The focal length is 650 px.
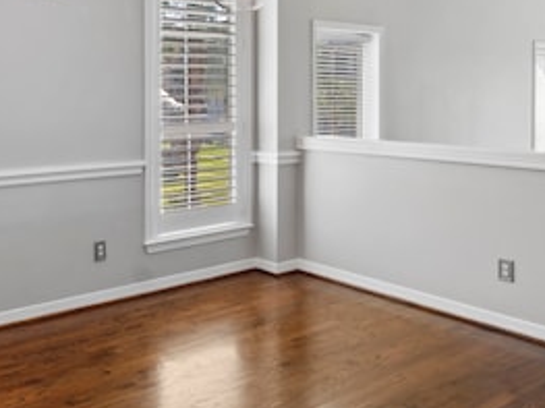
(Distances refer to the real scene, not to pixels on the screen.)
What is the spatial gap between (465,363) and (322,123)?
2330mm

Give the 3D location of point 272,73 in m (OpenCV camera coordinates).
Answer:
(-0.01, -0.96, 4.78)

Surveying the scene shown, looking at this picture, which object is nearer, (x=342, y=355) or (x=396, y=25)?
(x=342, y=355)

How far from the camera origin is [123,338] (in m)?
3.60

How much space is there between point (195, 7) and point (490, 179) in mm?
2104

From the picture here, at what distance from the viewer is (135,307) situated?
4.10 meters

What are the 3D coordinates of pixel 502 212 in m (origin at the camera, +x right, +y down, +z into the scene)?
(1.27, 0.02, 4.18)

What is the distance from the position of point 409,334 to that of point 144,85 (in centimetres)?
213

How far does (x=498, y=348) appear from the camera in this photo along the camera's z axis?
394 centimetres

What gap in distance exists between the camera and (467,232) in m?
4.35

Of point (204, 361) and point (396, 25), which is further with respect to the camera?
point (396, 25)

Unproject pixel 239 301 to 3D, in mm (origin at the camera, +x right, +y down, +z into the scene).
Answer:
(-241, 616, 4382)

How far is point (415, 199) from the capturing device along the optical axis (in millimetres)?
4548

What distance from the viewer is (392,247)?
4691mm

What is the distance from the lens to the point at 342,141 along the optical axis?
484 cm

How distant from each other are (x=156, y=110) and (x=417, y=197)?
1771 mm

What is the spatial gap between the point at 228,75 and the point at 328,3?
1.11 metres

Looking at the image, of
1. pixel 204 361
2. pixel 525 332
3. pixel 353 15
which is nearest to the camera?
pixel 204 361

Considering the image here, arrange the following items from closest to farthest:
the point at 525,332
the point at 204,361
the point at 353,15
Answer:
the point at 204,361
the point at 525,332
the point at 353,15

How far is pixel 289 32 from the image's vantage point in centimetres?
480

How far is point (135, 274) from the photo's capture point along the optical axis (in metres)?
4.26

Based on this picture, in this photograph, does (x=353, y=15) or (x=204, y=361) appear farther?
(x=353, y=15)

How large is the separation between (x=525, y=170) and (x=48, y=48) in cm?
279
